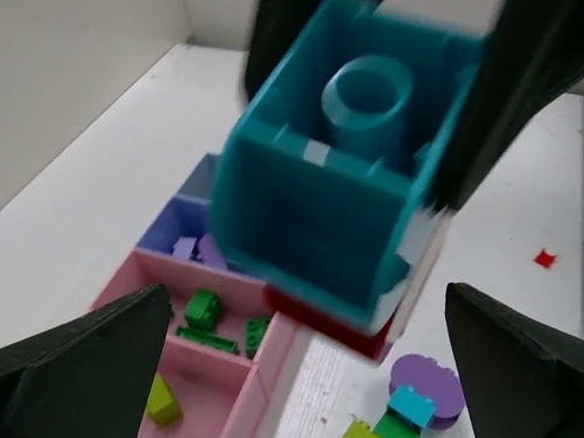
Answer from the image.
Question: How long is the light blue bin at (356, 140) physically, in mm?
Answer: 52mm

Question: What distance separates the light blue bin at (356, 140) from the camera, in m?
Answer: 0.077m

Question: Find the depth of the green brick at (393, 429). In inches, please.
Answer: 13.9in

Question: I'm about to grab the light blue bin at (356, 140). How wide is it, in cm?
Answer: 3.2cm

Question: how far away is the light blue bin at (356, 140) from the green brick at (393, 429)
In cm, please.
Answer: 32.2cm

